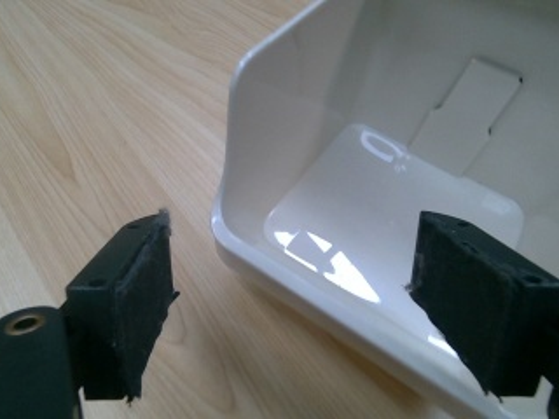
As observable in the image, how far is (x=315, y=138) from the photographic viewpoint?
0.234 meters

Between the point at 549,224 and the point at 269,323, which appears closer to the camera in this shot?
the point at 269,323

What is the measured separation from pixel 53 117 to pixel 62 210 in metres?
0.078

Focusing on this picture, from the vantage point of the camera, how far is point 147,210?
0.694ft

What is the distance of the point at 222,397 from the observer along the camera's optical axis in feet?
0.531

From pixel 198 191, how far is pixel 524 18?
19.2 cm

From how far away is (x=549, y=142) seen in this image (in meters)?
0.218

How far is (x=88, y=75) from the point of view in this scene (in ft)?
0.889

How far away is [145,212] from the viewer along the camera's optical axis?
0.210m

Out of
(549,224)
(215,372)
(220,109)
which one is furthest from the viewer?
(220,109)

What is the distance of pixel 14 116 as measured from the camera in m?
0.238

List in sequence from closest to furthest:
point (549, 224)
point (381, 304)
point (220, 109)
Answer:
point (381, 304) → point (549, 224) → point (220, 109)

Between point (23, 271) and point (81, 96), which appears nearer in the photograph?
point (23, 271)

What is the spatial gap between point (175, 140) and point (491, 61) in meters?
0.190

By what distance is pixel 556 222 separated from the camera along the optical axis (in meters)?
0.228

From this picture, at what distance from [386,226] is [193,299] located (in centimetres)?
12.0

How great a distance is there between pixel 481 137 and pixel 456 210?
0.047 metres

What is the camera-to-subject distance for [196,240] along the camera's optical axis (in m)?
0.205

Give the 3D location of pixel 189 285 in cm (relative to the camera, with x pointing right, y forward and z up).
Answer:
(-4.5, 18.9, -3.8)

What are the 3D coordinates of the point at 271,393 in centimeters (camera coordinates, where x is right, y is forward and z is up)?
(-0.4, 16.6, -8.1)

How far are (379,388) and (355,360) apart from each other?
0.015 meters

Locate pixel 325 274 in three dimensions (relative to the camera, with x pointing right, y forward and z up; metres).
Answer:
(0.024, 0.204, -0.035)

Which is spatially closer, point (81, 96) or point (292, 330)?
point (292, 330)
